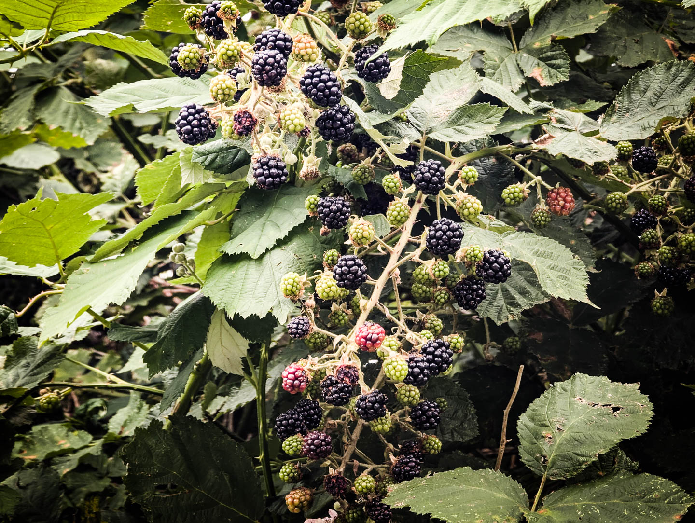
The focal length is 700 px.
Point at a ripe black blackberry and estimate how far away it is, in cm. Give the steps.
Position in the image: (194, 124)
Edges: (183, 105), (205, 141)
Apparent size = sqrt((205 - 183)**2 + (141 - 105)**2) = 42 px
True size ~ 2.0 cm
Depth = focal length * true size / apparent size = 700 * 2.0 / 42 = 33.3 cm
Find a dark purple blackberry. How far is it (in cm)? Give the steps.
Position in the image: (321, 86)
Edges: (306, 68), (338, 103)
Apparent size = sqrt((338 - 306)**2 + (103 - 68)**2) = 47 px
True size ~ 2.2 cm
Depth = focal length * true size / apparent size = 700 * 2.2 / 47 = 32.8 cm
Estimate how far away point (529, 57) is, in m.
0.417
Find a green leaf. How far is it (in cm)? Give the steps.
Position in the image: (191, 474)
Edges: (124, 450), (262, 497)
Apparent size = sqrt((262 - 124)**2 + (497 - 450)**2) = 146 px
True size ~ 8.2 cm
Depth = focal length * true size / apparent size = 700 * 8.2 / 146 = 39.3 cm
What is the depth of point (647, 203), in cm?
39.4
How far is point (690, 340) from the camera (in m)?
0.397
